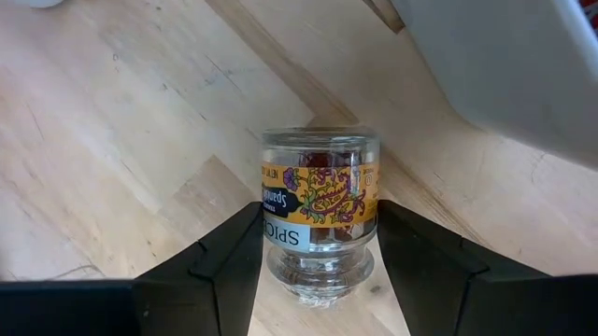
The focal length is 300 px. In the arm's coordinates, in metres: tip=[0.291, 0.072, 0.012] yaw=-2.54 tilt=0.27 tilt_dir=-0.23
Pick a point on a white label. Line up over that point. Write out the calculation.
White label: at (287, 233)
Spot straight below the gripper: (326, 216)
Offset right in the image ≈ -0.011 m
Offset up in the image ≈ -0.001 m
Image right, in the arm's axes = (cos(yaw), sin(yaw)) = (cos(-2.54), sin(-2.54)) = (-0.824, -0.566)
Image up, in the arm's axes = (-sin(yaw), cos(yaw)) = (0.566, -0.824)
Move = offset right * image right + offset up * image up = -0.011 * (-0.824, -0.566) + (-0.001) * (0.566, -0.824) = (0.008, 0.007) m
Target = tip + move = (0.291, 0.072) + (0.008, 0.007) = (0.299, 0.079) m
Distance to move = sqrt(0.008^2 + 0.007^2) = 0.011 m
Lined up to begin with (within 0.02 m)? 0.011 < 0.02, so yes
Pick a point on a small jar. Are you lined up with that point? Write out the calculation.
Small jar: at (320, 160)
Spot straight below the gripper: (326, 216)
Offset right in the image ≈ -0.001 m
Offset up in the image ≈ 0.022 m
Image right, in the arm's axes = (cos(yaw), sin(yaw)) = (cos(-2.54), sin(-2.54)) = (-0.824, -0.566)
Image up, in the arm's axes = (-sin(yaw), cos(yaw)) = (0.566, -0.824)
Move = offset right * image right + offset up * image up = -0.001 * (-0.824, -0.566) + 0.022 * (0.566, -0.824) = (0.013, -0.018) m
Target = tip + move = (0.291, 0.072) + (0.013, -0.018) = (0.304, 0.054) m
Distance to move = sqrt(0.013^2 + (-0.018)^2) = 0.022 m
Lined up (within 0.02 m)? 0.022 >= 0.02, so no
